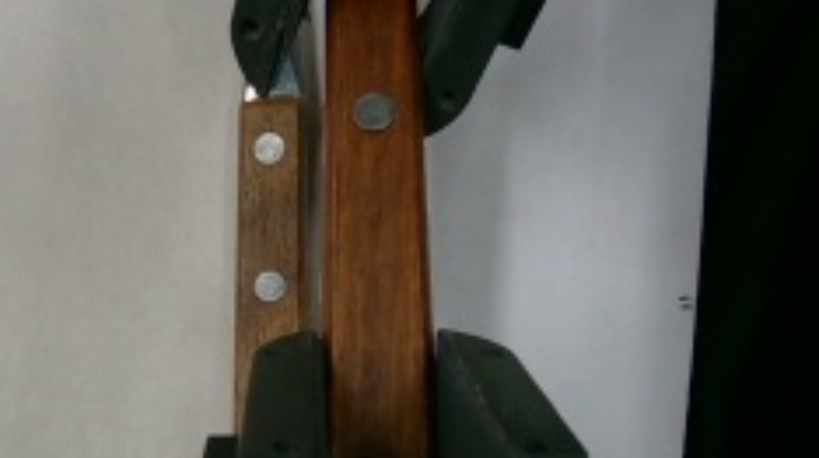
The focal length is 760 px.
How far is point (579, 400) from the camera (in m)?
0.147
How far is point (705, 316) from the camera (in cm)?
14.5
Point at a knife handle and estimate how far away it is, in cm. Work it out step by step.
Location: (372, 277)
Endpoints: (328, 244), (426, 241)
Apparent size = sqrt((426 - 328)^2 + (244 - 241)^2) = 98 px
Physical size ≈ 1.2 cm
Distance = focal length * physical size / apparent size = 760 * 1.2 / 98 = 9.3 cm
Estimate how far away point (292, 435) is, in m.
0.074
